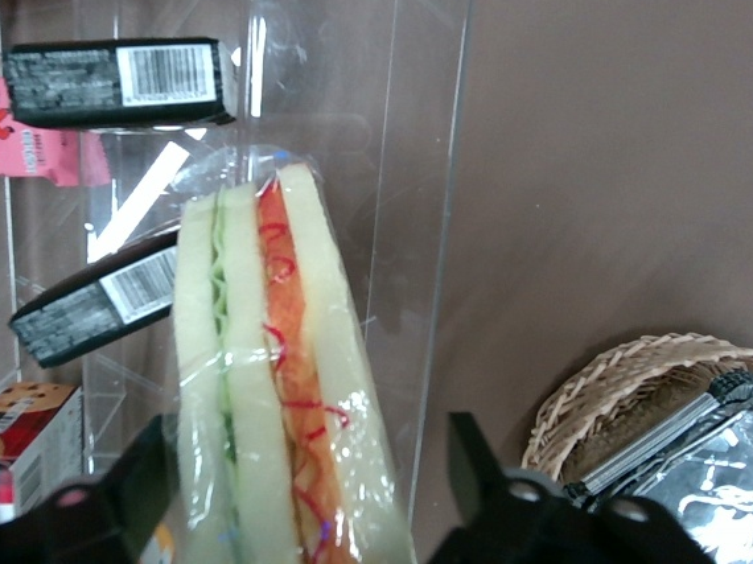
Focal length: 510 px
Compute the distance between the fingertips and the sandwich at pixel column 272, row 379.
roughly 2.9 cm
